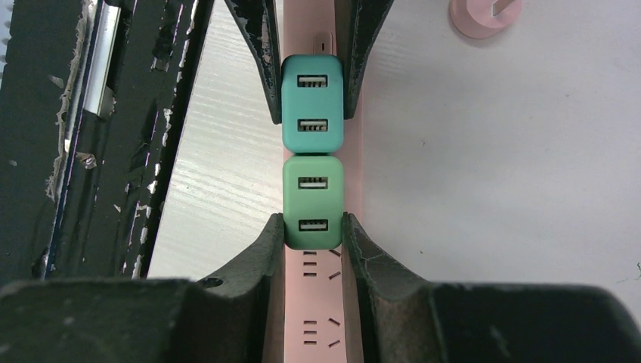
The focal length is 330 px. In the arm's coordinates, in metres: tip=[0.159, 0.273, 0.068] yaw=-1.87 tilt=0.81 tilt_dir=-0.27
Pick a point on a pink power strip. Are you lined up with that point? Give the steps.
Pink power strip: at (314, 315)
Where the gripper would land if lowered straight down: (315, 219)
Gap right in the picture ≈ -0.001 m
Gap up in the picture ≈ -0.063 m
Picture right, in the arm's axes = (cos(yaw), sin(yaw)) = (cos(-1.87), sin(-1.87)) = (-0.295, -0.956)
Picture up, in the arm's axes = (-sin(yaw), cos(yaw)) = (0.956, -0.295)
Move = gap right · picture right + gap up · picture up = -0.001 · (-0.295, -0.956) + (-0.063) · (0.956, -0.295) = (-0.060, 0.020) m
Target = tip + move = (0.159, 0.273) + (-0.060, 0.020) = (0.099, 0.293) m
Distance to move = √((-0.060)² + 0.020²) = 0.063 m
Lined up (within 0.02 m)? 0.063 ≥ 0.02, so no
